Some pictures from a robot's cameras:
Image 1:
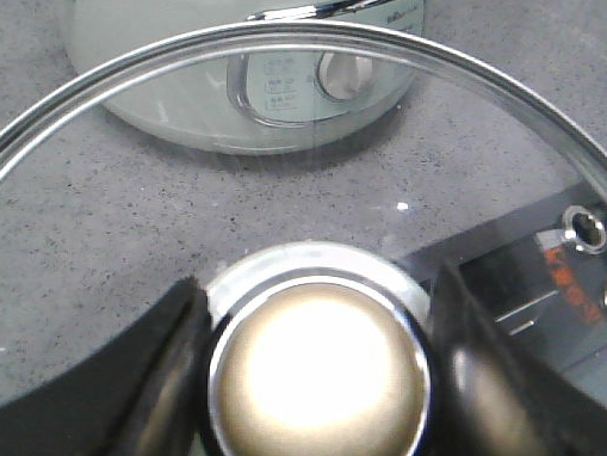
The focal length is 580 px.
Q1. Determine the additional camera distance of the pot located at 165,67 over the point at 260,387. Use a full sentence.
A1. The distance from the camera to the pot located at 165,67 exceeds that to the point at 260,387 by 2.2 inches.

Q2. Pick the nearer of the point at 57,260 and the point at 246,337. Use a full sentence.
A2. Of the point at 246,337 and the point at 57,260, the one nearer the lens is the point at 246,337.

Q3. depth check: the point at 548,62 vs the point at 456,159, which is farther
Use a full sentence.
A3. In this photo, of the point at 548,62 and the point at 456,159, the more distant one is the point at 548,62.

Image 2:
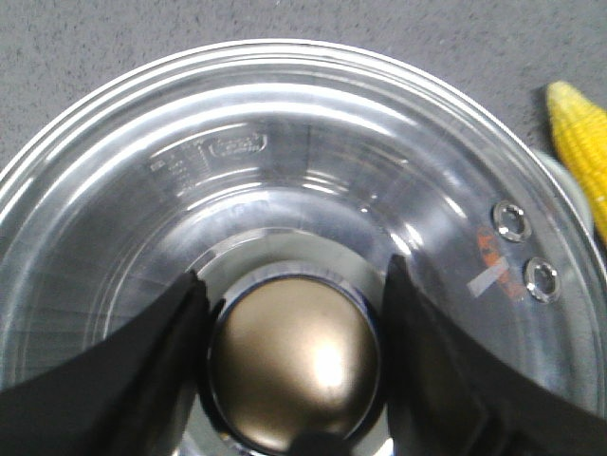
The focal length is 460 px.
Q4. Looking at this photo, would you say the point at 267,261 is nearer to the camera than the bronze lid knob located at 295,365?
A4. No.

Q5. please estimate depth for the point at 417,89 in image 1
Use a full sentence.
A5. The image puts the point at 417,89 in image 1 at a depth of 17.1 inches.

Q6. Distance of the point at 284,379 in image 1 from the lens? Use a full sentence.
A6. The point at 284,379 in image 1 is at a depth of 4.2 inches.

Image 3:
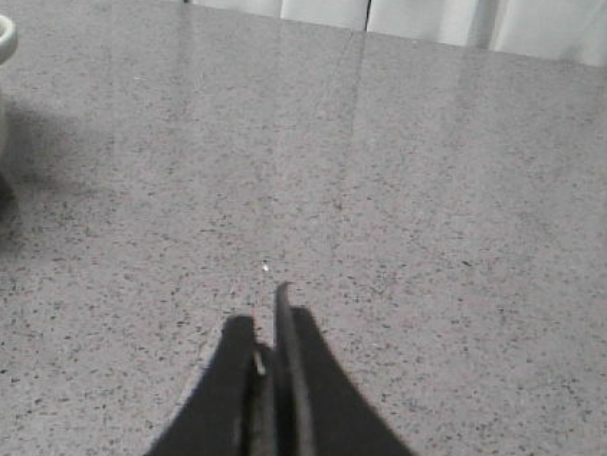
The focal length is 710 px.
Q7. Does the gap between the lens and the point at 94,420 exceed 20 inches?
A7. No.

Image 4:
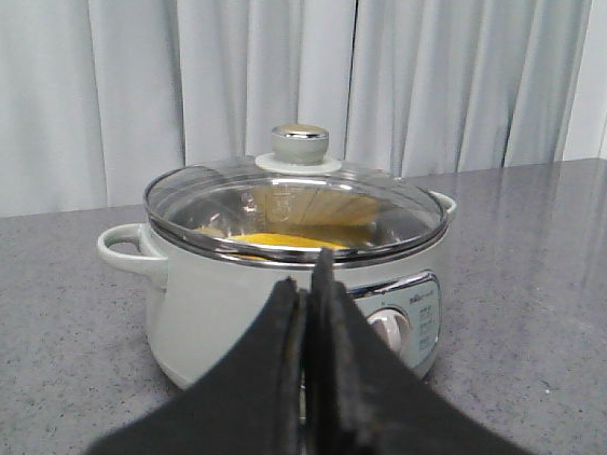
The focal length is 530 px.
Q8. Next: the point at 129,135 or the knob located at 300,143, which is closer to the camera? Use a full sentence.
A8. Comparing how far the point at 129,135 and the knob located at 300,143 are from the camera, the nearer is the knob located at 300,143.

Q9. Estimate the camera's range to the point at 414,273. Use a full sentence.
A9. Looking through the camera, the point at 414,273 is about 14.0 inches away.

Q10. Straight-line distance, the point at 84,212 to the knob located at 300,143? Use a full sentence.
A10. Going straight from the point at 84,212 to the knob located at 300,143 covers 20.1 inches.

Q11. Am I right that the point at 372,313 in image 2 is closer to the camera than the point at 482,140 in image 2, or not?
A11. Yes.

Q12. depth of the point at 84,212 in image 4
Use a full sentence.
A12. The point at 84,212 in image 4 is at a depth of 31.3 inches.

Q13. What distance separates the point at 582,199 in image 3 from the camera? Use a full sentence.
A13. The distance from the camera to the point at 582,199 in image 3 comes out to 19.6 inches.

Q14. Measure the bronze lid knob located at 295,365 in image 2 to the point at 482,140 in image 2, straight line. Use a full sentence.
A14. The Euclidean distance from the bronze lid knob located at 295,365 in image 2 to the point at 482,140 in image 2 measures 4.6 inches.

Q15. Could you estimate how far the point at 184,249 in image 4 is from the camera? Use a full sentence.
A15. The depth of the point at 184,249 in image 4 is 13.9 inches.

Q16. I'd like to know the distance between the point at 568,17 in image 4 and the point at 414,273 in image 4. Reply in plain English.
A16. Straight-line distance, the point at 568,17 in image 4 to the point at 414,273 in image 4: 37.3 inches.

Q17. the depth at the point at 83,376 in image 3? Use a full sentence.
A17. The point at 83,376 in image 3 appears at a camera distance of 12.8 inches.

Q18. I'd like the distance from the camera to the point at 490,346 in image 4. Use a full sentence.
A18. From where the picture was taken, the point at 490,346 in image 4 is about 19.4 inches away.

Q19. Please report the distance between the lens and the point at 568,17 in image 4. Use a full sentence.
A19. The z-distance from the camera to the point at 568,17 in image 4 is 41.2 inches.

